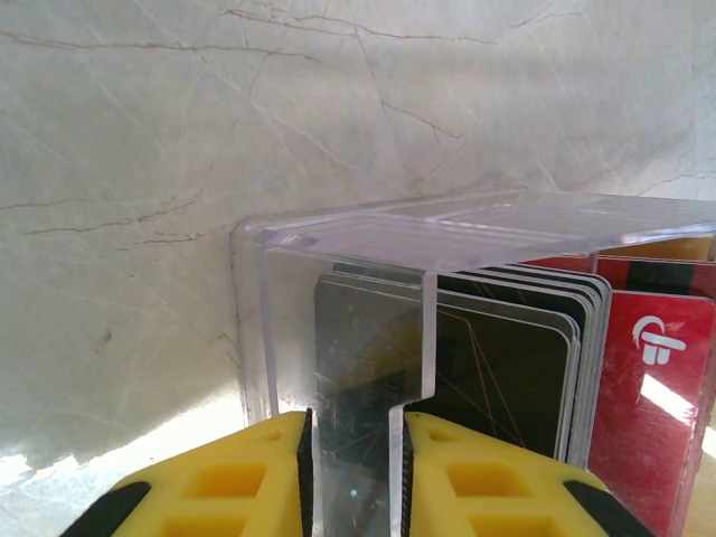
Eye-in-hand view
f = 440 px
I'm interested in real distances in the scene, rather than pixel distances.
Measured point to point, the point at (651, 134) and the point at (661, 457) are 5 in apart.
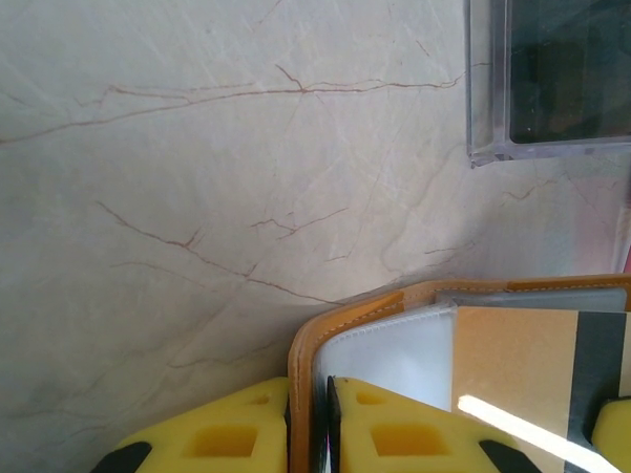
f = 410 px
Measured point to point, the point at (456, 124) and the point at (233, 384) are 4 in apart.
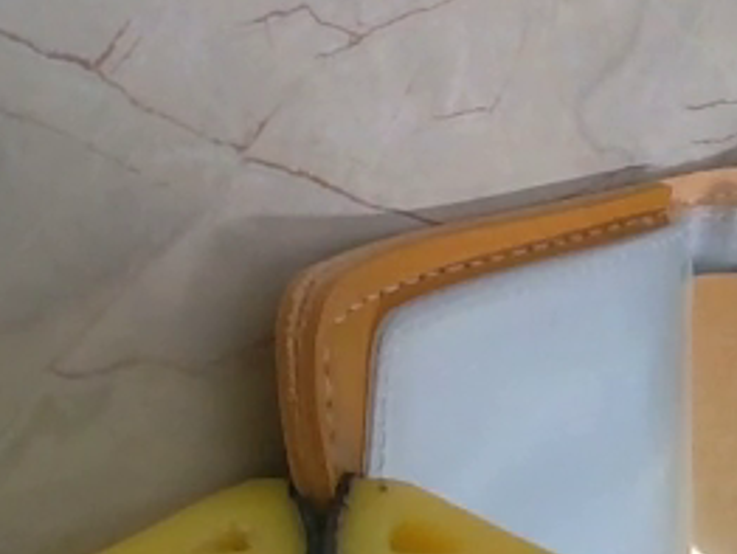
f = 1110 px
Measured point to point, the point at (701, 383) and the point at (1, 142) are 3 in apart.
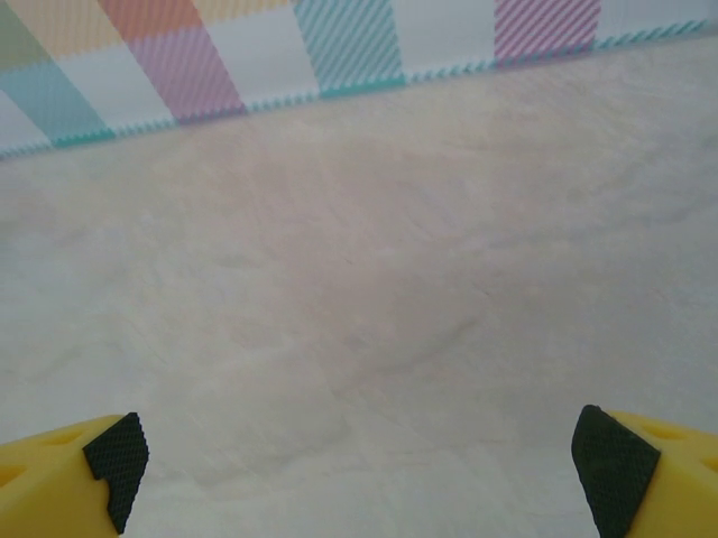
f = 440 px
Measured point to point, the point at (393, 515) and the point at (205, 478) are 4 in apart.
